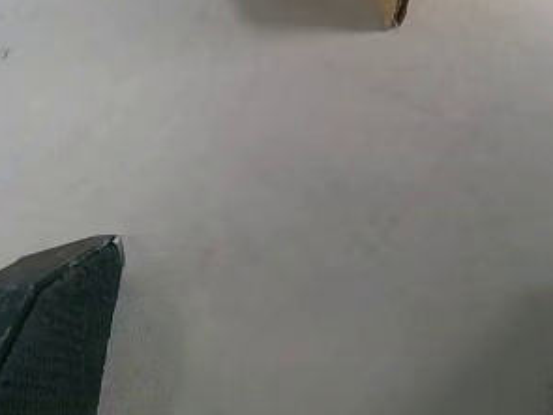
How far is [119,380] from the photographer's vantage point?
9.6cm

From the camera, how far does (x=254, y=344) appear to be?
0.099 m

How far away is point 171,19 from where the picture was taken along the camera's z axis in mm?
140

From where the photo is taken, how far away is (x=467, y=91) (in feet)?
0.425

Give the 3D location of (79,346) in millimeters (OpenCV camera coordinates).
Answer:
(-23, 16, 87)

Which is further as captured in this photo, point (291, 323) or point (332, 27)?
point (332, 27)

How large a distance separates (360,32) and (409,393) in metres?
0.071

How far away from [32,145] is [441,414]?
0.075 m

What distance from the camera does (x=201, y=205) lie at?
0.372 feet

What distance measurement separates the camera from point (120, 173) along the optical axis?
0.117 m

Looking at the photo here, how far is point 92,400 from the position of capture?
92mm

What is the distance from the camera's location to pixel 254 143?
12.1 cm

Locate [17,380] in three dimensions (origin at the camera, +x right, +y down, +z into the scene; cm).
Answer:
(-2.4, 1.6, 6.8)

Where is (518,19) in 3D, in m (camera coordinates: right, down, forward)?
(0.047, -0.036, 0.143)

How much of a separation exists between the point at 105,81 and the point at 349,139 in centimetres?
4.4

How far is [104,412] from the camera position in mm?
94

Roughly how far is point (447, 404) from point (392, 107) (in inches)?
2.09

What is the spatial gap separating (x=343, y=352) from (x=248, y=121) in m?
0.044

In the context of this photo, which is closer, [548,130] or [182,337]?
[182,337]
